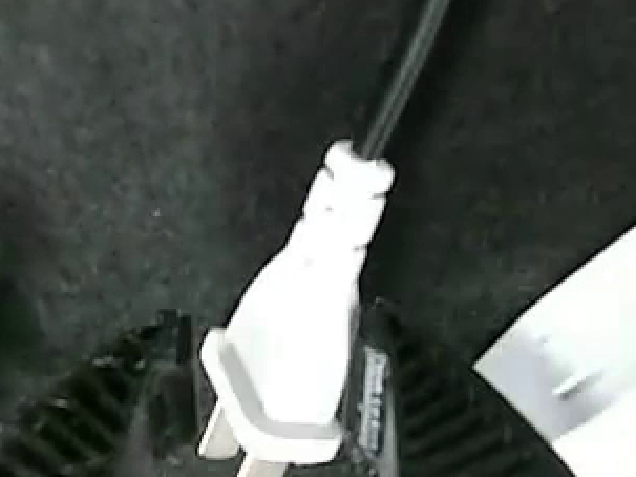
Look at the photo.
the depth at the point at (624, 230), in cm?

13

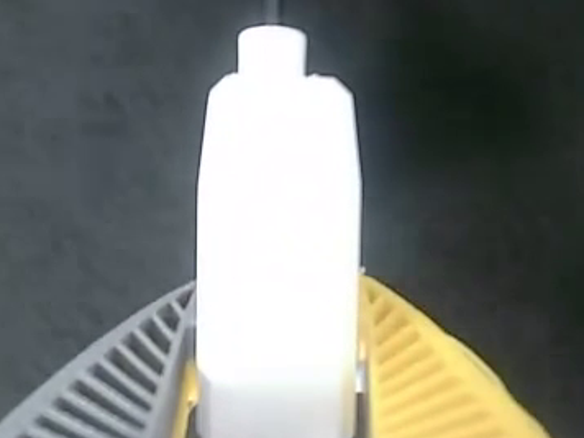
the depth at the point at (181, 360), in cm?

11

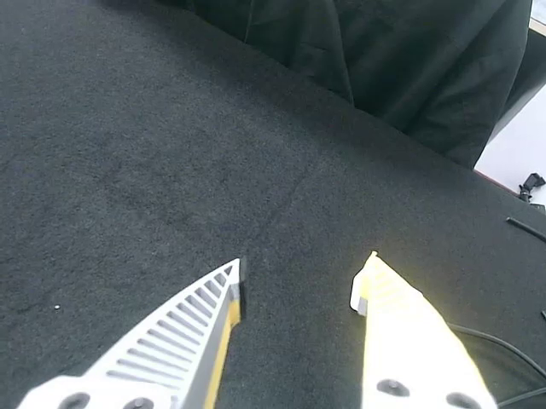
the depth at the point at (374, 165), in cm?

39

